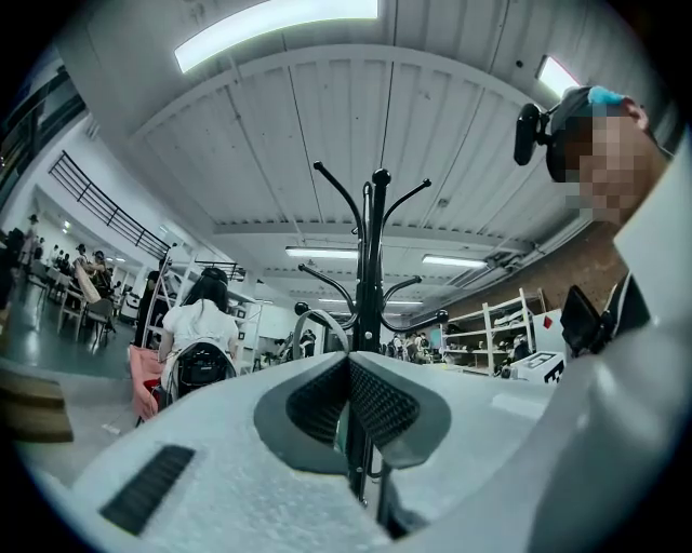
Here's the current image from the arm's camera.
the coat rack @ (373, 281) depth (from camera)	0.26 m
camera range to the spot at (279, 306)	4.47 m
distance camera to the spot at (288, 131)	1.14 m
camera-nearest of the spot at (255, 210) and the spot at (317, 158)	the spot at (317, 158)
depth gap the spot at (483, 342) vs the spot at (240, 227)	0.51 m
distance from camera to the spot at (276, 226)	2.33 m
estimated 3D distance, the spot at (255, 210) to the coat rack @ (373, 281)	2.47 m
